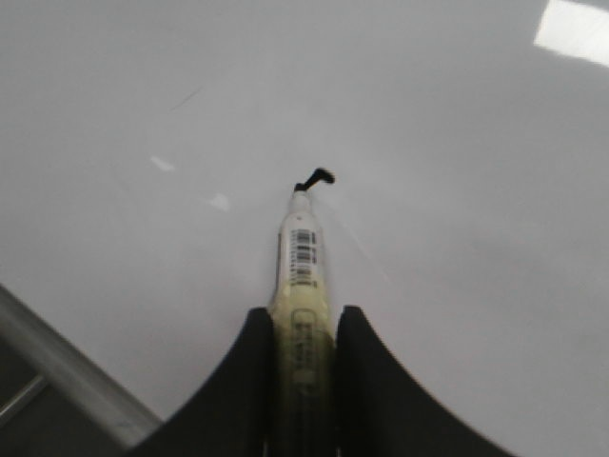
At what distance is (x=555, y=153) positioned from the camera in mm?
146

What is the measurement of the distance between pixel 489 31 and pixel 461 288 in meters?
0.085

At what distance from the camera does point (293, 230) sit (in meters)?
0.145

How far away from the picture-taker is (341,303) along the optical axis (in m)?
0.169

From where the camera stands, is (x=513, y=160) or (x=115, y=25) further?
(x=115, y=25)

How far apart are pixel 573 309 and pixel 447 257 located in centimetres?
3.9

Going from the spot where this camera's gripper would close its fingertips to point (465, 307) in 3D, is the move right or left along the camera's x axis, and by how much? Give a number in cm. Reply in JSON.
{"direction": "right", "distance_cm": 5.1}

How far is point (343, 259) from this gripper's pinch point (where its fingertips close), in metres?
0.056

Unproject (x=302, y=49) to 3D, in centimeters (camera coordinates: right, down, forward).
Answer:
(-0.2, -6.4, 17.8)

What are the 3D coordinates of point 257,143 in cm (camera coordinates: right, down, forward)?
(-2.0, -3.0, 18.3)

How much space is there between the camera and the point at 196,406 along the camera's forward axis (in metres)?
0.075

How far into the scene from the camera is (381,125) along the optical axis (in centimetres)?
16.6

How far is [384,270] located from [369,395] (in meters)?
0.089

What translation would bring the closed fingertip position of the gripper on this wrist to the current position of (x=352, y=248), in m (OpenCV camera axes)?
(0.015, -0.021, 0.051)

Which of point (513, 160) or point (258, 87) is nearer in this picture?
point (513, 160)

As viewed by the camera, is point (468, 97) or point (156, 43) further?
point (156, 43)

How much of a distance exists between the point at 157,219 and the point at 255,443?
0.482 ft

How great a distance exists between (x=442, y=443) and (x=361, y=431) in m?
0.016

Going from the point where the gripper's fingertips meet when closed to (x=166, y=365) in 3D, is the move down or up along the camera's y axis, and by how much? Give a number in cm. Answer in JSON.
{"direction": "down", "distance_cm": 2.9}

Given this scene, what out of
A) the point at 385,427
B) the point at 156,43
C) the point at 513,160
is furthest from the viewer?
the point at 156,43

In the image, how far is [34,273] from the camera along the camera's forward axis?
22.3cm

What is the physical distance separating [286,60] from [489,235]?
98 mm

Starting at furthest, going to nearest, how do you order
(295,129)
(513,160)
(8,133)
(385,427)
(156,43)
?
1. (8,133)
2. (156,43)
3. (295,129)
4. (513,160)
5. (385,427)

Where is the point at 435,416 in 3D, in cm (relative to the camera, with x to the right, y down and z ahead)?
(1.9, 3.0, 7.1)

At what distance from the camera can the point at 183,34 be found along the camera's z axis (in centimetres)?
19.7

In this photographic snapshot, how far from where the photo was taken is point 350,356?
91 millimetres

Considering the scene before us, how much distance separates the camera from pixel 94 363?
0.684 feet
